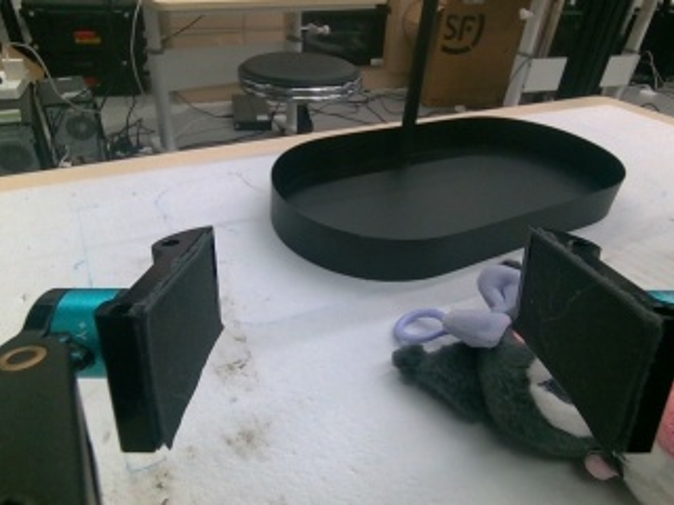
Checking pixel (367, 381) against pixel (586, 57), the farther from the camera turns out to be pixel (586, 57).
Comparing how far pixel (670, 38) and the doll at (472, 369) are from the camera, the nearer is the doll at (472, 369).
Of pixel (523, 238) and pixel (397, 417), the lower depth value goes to pixel (397, 417).
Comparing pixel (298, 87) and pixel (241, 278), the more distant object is pixel (298, 87).
